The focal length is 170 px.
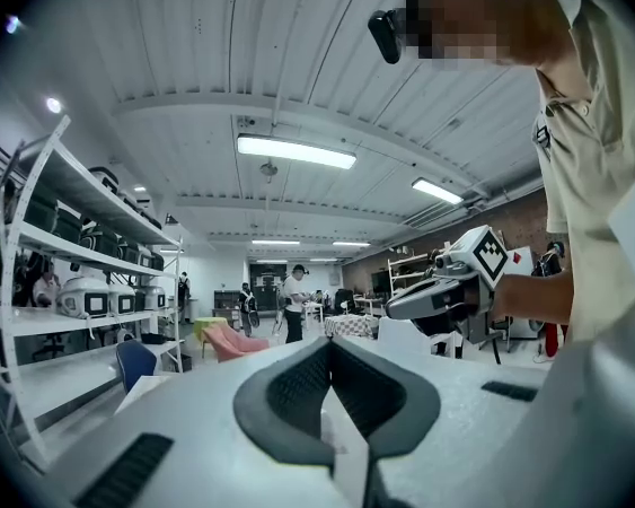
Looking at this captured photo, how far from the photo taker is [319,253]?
525.2 cm

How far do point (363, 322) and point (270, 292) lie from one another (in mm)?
3315

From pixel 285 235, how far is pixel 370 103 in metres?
4.082

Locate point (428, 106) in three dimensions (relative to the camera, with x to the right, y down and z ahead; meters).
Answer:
(1.124, -1.532, 1.226)

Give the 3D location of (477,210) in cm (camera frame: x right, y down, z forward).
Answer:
(347.7, -95.3, 279.6)

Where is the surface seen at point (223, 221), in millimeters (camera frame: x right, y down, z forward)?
(-2279, -778, 3849)

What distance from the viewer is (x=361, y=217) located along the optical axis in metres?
3.634

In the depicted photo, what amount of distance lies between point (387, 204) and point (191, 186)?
3.770 meters

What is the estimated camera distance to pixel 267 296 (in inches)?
207.12

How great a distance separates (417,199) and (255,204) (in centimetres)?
323.0

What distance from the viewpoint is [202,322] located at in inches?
107.33

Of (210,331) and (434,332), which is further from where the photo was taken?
(210,331)

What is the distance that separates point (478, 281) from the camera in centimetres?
16.5

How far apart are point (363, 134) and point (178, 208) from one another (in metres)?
3.258

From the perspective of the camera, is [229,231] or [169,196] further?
[229,231]

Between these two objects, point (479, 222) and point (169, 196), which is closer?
point (169, 196)

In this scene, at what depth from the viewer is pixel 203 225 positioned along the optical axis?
3.903 metres

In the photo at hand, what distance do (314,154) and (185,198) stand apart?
2555 millimetres

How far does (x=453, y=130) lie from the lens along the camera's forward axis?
1434mm

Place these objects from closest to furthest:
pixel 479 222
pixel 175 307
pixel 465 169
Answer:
1. pixel 175 307
2. pixel 465 169
3. pixel 479 222

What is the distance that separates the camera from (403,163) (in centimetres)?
214.1

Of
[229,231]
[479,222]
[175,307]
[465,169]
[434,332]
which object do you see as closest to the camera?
[434,332]

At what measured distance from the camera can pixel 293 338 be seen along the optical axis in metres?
2.666
